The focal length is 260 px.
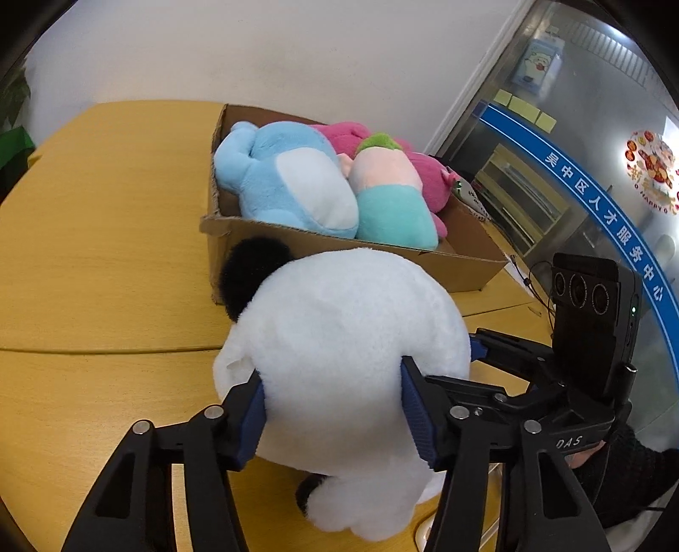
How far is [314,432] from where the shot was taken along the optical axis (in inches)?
3.82

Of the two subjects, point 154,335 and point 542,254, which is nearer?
point 154,335

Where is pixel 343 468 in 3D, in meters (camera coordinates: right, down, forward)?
(0.002, 0.083, 0.099)

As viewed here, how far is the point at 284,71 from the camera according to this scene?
0.64m

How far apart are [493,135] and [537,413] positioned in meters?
1.32

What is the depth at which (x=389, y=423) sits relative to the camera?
100 millimetres

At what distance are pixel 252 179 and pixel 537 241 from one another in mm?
1089

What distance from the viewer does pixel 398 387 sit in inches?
4.08

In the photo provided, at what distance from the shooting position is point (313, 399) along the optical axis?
9.7cm

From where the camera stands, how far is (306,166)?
21.6 cm

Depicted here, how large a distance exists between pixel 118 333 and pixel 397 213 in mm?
300

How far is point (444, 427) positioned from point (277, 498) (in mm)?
156

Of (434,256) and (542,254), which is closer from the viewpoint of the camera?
(434,256)

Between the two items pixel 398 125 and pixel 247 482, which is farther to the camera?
pixel 398 125

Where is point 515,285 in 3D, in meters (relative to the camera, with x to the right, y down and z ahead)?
(0.520, -0.011, 0.635)

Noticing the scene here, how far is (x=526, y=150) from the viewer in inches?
30.92

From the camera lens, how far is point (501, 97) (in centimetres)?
81.5
